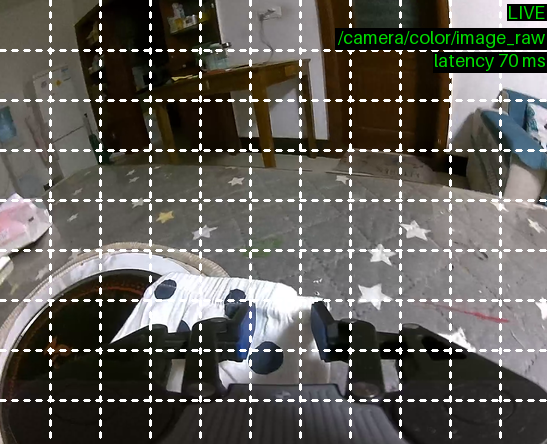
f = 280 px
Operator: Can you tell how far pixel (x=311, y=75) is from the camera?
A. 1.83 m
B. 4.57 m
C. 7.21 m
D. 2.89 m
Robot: A.
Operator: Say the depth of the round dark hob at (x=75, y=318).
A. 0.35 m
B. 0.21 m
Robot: B.
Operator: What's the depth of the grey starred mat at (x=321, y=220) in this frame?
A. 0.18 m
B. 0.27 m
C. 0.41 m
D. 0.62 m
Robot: B.
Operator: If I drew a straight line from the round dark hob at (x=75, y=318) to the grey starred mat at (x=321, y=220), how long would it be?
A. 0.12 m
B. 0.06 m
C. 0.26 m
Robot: C.
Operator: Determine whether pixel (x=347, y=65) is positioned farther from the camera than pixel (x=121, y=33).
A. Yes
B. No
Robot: B.
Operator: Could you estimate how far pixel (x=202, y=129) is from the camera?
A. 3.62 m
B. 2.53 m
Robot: B.
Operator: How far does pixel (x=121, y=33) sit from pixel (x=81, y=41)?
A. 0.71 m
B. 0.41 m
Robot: A.
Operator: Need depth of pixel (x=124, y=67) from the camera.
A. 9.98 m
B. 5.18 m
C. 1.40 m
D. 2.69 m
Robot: D.
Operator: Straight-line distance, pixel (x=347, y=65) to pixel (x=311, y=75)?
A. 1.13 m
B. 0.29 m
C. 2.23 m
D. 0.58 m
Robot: B.
